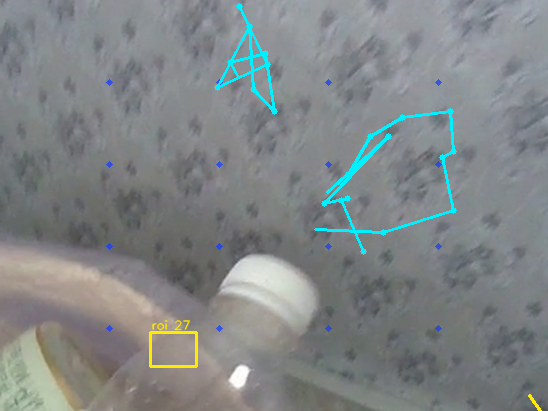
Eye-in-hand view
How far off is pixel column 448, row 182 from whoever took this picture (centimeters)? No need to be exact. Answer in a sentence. The distance between the camera and pixel column 448, row 182 comes out to 45 cm.
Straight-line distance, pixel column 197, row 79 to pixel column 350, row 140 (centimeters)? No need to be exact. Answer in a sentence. The Euclidean distance from pixel column 197, row 79 to pixel column 350, row 140 measures 12 cm.
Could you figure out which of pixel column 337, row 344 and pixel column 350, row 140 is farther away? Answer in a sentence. Of pixel column 337, row 344 and pixel column 350, row 140, the one farther from the camera is pixel column 337, row 344.
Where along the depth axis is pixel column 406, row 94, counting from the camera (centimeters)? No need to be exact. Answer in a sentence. The range from the camera to pixel column 406, row 94 is 43 cm.
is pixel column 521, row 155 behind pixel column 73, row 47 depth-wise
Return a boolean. False
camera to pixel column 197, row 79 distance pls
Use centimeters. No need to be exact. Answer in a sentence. Pixel column 197, row 79 lies at roughly 48 cm from the camera.
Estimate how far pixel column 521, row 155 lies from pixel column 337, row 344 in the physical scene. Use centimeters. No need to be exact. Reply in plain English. Straight-line distance, pixel column 337, row 344 to pixel column 521, row 155: 25 cm.
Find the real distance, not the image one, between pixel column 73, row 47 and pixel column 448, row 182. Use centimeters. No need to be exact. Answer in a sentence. The segment joining pixel column 73, row 47 and pixel column 448, row 182 has a length of 30 cm.
